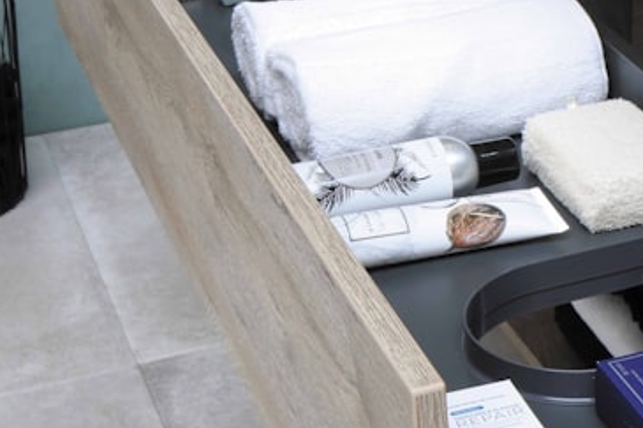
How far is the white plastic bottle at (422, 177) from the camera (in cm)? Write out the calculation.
Edges: (306, 187), (521, 154)
Physical span ≈ 15.1 cm
Apparent span = √((521 - 306)² + (187 - 154)²) = 218 px
Focal length ≈ 1650 px
Distance = focal length · physical span / apparent span = 1650 · 15.1 / 218 = 114.3 cm
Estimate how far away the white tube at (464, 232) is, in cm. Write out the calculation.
Edges: (345, 243), (560, 212)
Physical span ≈ 14.3 cm
Apparent span = √((560 - 345)² + (243 - 212)²) = 217 px
Distance = focal length · physical span / apparent span = 1650 · 14.3 / 217 = 108.7 cm
